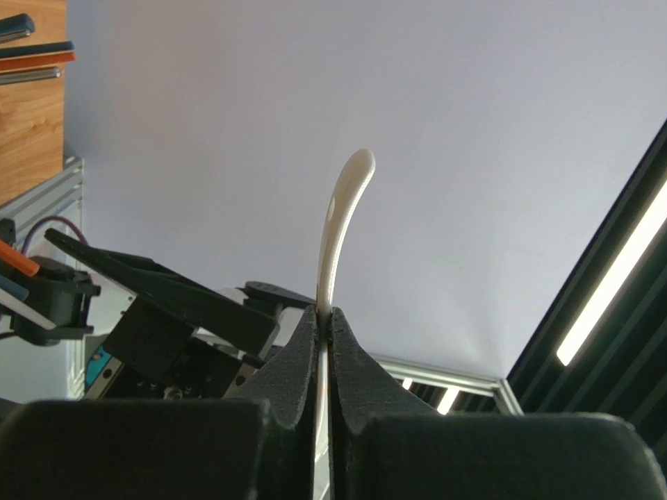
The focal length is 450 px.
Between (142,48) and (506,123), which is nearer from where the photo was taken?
(142,48)

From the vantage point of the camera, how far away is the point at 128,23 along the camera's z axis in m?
0.657

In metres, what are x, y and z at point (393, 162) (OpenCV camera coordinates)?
(0.102, -0.148, 0.769)

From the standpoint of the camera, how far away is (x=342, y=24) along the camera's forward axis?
667 millimetres

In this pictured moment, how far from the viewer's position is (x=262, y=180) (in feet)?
2.563

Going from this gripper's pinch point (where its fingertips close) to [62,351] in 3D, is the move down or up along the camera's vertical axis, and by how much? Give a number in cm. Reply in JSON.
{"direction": "down", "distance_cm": 17.4}

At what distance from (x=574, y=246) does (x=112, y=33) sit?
2.836 ft

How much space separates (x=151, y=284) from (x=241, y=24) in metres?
0.556

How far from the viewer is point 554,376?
2372 mm

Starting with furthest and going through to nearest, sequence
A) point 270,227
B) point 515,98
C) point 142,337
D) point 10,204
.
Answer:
point 270,227, point 515,98, point 10,204, point 142,337

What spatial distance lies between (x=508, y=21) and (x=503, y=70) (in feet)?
0.223

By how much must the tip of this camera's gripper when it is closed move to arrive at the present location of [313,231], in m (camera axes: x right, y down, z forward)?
(-0.034, -0.054, 0.682)

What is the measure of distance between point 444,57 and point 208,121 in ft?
1.264

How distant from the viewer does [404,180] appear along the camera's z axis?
0.785m

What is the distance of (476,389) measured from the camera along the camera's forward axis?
0.995 m

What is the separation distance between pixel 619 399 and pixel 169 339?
227.9 cm

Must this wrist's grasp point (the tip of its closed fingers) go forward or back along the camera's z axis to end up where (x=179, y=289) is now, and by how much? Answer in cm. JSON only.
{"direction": "forward", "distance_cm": 9.2}

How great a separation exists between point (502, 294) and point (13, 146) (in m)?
0.846

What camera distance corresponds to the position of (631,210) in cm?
220.8

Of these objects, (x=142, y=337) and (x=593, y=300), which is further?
(x=593, y=300)

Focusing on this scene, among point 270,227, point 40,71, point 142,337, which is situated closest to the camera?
point 40,71

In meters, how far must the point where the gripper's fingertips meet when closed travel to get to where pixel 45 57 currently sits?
0.198

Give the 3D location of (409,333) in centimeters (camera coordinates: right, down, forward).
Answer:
(15.9, 17.6, 94.6)

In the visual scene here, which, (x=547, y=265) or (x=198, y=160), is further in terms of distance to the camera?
(x=547, y=265)

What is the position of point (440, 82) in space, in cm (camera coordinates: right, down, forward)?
(16.7, -26.2, 70.9)

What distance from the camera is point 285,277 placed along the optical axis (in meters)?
0.875

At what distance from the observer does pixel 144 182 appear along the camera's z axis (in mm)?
779
